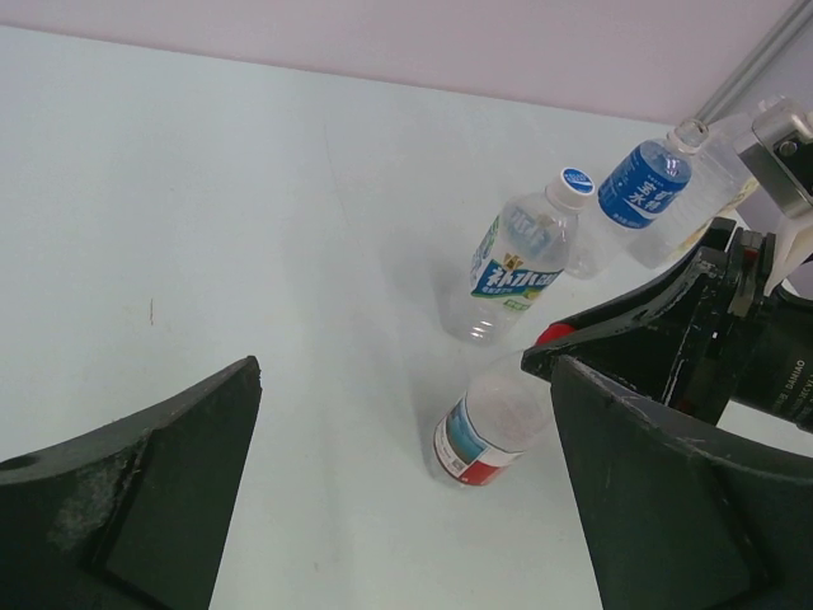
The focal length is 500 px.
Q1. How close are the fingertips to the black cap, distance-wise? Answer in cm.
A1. Can't see any black cap.

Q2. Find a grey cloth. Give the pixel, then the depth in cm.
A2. Grey cloth not found.

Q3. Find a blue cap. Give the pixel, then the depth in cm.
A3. x=574, y=182, 35.8 cm

